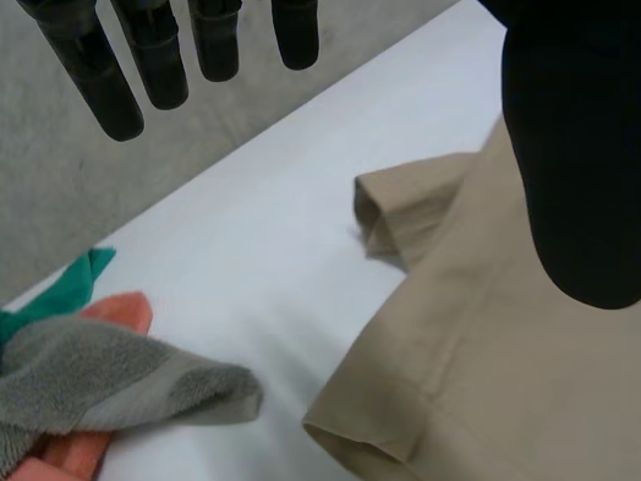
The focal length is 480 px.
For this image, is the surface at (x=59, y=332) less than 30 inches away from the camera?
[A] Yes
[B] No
A
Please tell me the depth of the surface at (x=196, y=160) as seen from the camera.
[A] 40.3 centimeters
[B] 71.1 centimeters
B
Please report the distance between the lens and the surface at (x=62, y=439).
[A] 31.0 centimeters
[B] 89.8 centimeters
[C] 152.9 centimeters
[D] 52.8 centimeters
A
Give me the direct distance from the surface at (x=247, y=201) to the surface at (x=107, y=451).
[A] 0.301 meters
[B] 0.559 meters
A
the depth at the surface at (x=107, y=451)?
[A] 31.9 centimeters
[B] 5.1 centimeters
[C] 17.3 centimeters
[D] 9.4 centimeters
A
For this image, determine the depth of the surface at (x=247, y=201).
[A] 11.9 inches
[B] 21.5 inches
B
